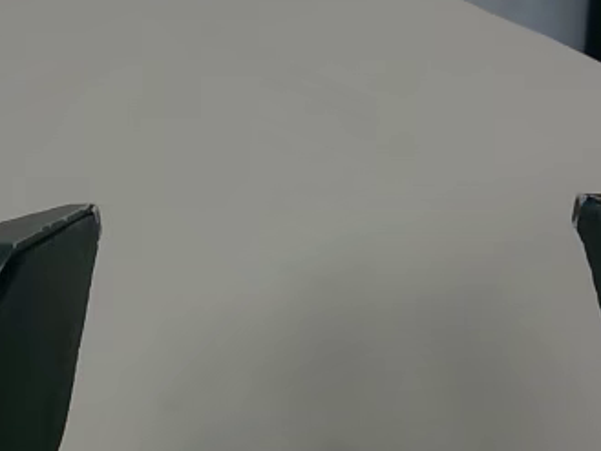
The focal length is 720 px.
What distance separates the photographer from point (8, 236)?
0.080 m

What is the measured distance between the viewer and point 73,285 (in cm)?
9.5

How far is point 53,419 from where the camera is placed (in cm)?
8.7

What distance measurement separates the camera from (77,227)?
9.5 centimetres

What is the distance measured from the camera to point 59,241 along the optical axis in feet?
0.284

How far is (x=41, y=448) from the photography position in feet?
0.270

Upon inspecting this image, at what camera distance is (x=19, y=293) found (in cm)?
7.4

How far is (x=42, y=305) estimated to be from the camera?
81 millimetres

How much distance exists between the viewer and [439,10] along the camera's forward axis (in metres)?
0.350
